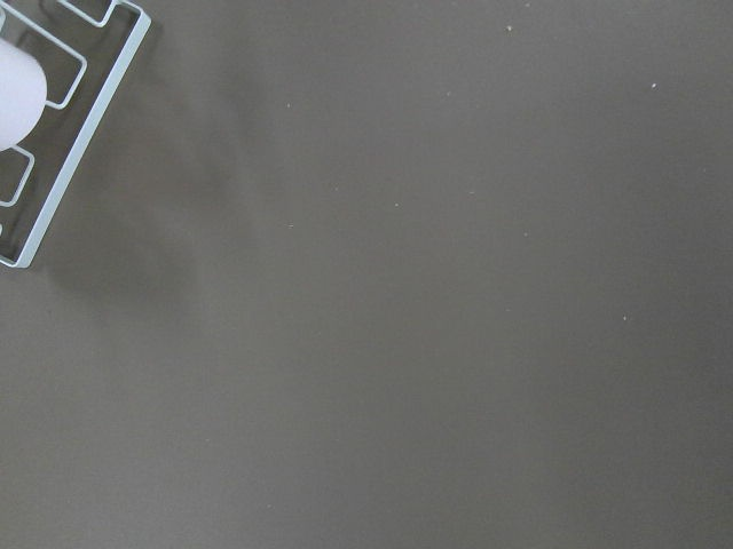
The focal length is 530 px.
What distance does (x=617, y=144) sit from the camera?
407mm

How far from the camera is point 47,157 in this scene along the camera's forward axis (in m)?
0.42

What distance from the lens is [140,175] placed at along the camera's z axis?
42.1 cm

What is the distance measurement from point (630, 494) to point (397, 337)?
8.18 inches

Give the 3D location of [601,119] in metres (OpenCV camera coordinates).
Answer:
(0.180, -0.122, 0.409)

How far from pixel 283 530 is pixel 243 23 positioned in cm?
39.7

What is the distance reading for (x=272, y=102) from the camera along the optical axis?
42.0 centimetres

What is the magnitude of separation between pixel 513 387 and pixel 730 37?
318 millimetres

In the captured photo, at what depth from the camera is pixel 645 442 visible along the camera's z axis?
39.7cm

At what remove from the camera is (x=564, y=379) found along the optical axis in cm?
40.1

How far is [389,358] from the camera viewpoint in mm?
407

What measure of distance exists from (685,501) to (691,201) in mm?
224

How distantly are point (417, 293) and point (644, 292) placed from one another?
17.0 cm

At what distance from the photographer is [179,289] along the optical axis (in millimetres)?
416

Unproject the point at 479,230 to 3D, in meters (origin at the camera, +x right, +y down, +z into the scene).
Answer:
(0.086, -0.036, 0.409)

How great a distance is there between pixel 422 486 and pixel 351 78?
0.32m

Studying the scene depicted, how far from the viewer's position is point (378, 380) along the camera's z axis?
0.41m

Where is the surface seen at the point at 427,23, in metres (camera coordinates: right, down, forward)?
(0.048, -0.200, 0.418)
